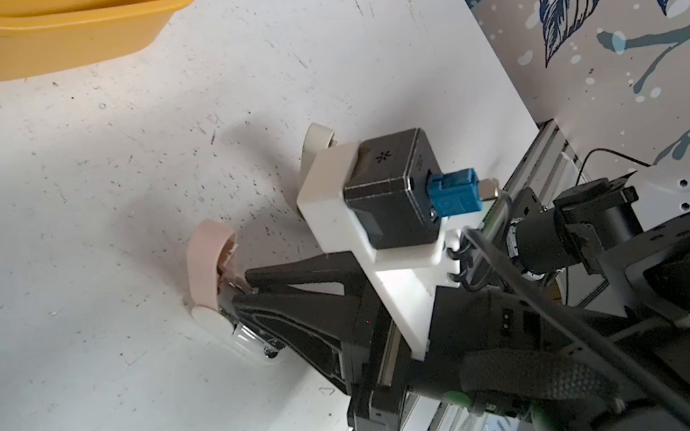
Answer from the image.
The direct distance between point [24, 400] and the stapler at pixel [206, 259] works out to 100 millimetres.
Between the stapler at pixel [206, 259] and point [290, 120], the one closer to the camera is the stapler at pixel [206, 259].
Between point [284, 4] and point [290, 120], the distance is 113 millimetres.
In camera coordinates, point [316, 59] has a depth of 404 millimetres.
From the viewpoint of this photo, point [324, 13] is 434 millimetres away.
In this image, the depth of point [284, 4] is roughly 401 millimetres.
Point [181, 114] sits 304 millimetres from the camera.
